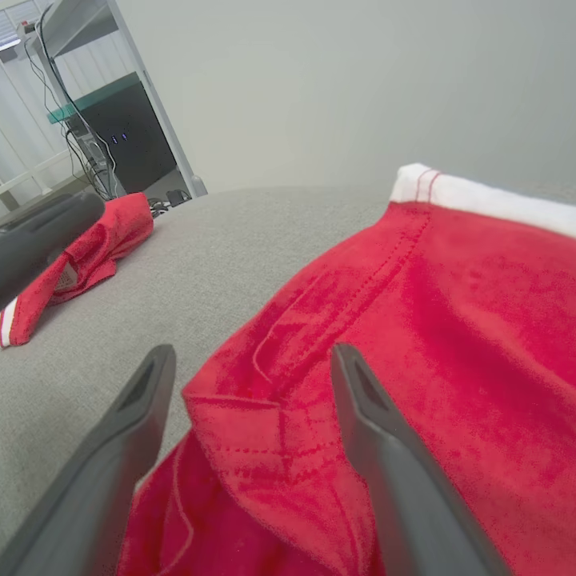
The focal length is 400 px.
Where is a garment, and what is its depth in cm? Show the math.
Location: (82, 266)
Edge pixels: (4, 347), (147, 200)
Size in the image = sqrt((147 - 4)**2 + (347 - 200)**2) = 205 px
True size ~ 21.3 cm
Depth = focal length * true size / size in the image = 400 * 21.3 / 205 = 41.6 cm
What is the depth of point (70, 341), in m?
0.321
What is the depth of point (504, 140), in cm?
53.8
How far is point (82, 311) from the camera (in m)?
0.355
